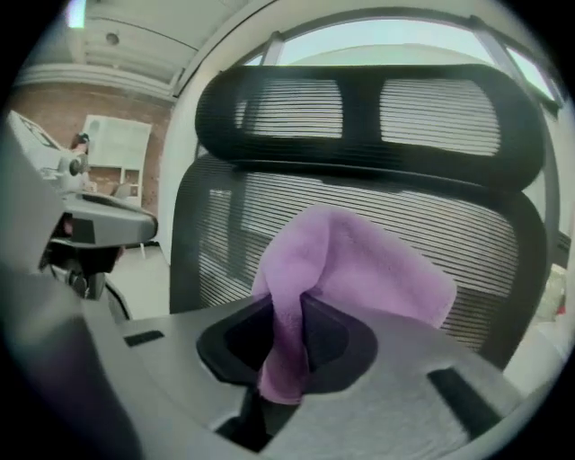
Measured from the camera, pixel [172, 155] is 108.5 cm away.
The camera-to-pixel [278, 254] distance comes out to 10.4 cm.
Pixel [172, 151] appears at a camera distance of 106.9 cm.
